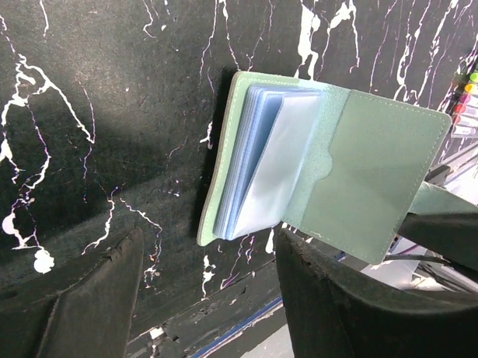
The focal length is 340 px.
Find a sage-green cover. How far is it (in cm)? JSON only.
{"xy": [378, 135], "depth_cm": 19.5}
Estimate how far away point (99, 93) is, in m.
0.134
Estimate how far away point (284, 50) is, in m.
0.187
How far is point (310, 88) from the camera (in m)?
0.207
